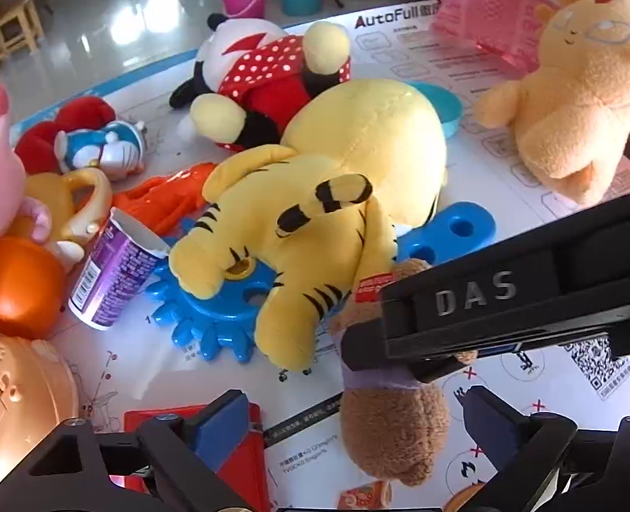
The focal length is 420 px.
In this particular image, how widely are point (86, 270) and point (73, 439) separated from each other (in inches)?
6.92

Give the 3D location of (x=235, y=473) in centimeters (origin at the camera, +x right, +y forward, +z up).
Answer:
(-4.3, 19.1, -10.8)

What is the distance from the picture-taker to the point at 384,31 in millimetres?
483

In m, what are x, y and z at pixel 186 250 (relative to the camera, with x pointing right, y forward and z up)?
(-0.067, 0.214, 0.004)

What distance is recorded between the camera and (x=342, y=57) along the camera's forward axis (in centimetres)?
28.0

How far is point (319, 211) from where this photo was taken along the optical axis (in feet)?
0.641

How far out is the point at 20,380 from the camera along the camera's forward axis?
0.182 metres

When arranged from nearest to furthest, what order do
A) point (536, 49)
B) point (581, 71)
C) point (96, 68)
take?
point (581, 71)
point (536, 49)
point (96, 68)

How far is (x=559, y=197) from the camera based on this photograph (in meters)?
0.314

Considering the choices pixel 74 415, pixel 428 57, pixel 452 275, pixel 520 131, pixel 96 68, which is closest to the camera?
pixel 452 275

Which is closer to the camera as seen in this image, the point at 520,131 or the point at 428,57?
the point at 520,131

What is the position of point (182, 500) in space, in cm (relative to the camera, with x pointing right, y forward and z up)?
(-2.6, 6.6, -4.4)

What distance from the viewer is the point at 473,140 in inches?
14.11

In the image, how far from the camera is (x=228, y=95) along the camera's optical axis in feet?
0.980

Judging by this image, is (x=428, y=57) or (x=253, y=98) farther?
(x=428, y=57)

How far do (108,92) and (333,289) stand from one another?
1.370ft

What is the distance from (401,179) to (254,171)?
0.279 feet

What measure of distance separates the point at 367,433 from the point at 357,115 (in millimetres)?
174

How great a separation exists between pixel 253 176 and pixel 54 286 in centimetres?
15.1

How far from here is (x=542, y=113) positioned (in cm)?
27.2

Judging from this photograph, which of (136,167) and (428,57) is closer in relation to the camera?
(136,167)

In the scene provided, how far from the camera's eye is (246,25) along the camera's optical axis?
31.9cm

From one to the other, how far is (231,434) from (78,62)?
2.188 m
